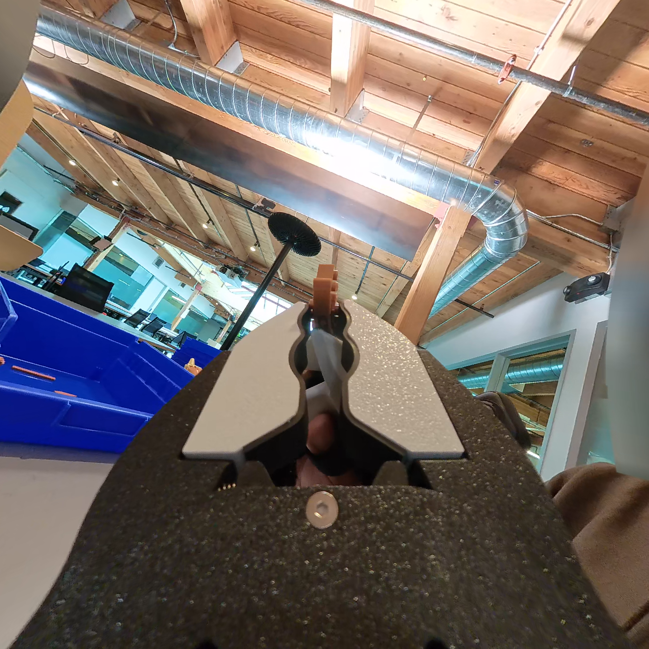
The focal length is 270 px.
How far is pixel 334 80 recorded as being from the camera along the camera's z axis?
79.56 inches

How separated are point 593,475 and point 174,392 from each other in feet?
1.735

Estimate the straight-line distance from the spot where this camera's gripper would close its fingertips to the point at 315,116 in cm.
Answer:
233.7

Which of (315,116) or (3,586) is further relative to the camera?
(315,116)

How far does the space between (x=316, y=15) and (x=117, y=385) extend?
289.2 cm

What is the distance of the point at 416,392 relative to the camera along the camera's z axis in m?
0.078

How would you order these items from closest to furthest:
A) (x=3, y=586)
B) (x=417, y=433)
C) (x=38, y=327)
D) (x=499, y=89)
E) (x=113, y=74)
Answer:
(x=417, y=433) → (x=3, y=586) → (x=38, y=327) → (x=499, y=89) → (x=113, y=74)

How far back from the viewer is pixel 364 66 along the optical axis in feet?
7.105

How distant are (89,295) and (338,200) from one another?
8.764 ft

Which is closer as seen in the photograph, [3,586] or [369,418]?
[369,418]

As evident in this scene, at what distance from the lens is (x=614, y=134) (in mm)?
1835

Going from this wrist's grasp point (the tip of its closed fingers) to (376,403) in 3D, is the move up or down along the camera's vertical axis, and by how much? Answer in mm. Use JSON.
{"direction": "down", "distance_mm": 31}

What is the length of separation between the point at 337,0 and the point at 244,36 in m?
1.270

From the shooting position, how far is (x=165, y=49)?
210.8cm

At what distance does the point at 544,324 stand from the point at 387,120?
2376 millimetres

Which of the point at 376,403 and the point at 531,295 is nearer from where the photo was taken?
the point at 376,403

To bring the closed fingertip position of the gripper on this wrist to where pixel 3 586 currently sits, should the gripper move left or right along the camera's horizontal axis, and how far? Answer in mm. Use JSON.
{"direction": "left", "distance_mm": 164}

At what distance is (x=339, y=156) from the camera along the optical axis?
203.1 cm

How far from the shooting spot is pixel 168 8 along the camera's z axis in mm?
2449

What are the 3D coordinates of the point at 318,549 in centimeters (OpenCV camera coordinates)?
(-0.1, 3.7, 4.5)

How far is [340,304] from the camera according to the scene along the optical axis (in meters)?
0.123

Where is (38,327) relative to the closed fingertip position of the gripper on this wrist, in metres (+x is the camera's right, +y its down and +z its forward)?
(-0.445, 0.014, 0.281)

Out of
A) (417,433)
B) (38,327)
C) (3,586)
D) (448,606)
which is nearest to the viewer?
(448,606)

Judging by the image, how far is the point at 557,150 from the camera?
205.4cm

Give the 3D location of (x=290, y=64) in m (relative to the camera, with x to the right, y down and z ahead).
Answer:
(-0.304, -2.328, 2.434)

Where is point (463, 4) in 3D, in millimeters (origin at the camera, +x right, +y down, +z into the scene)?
(845, -1936, 1649)

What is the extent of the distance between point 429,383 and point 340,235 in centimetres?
446.1
